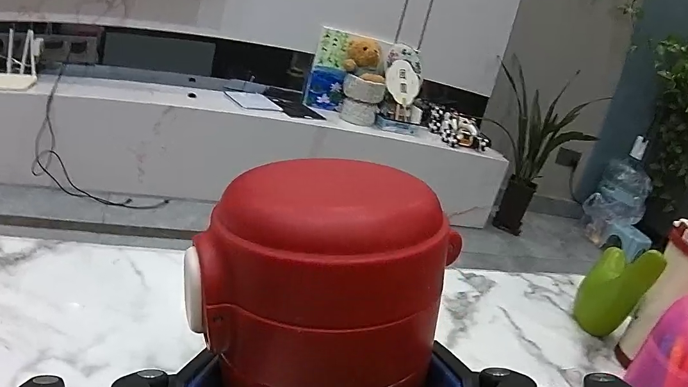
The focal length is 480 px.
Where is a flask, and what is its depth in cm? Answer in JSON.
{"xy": [325, 321], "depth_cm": 9.2}
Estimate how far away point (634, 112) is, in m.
2.06
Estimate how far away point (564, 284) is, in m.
0.66
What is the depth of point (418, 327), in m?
0.10
